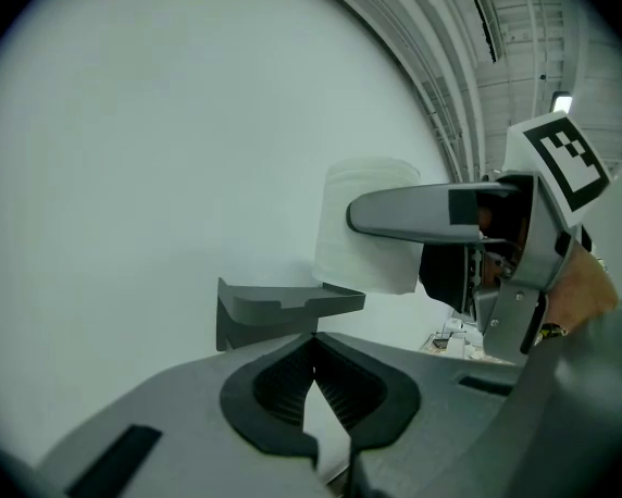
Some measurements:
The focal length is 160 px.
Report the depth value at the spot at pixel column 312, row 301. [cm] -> 14.7 centimetres
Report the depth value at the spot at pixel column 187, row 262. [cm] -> 15.8 centimetres
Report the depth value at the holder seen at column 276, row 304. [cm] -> 12.4 centimetres
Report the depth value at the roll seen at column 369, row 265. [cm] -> 11.0 centimetres
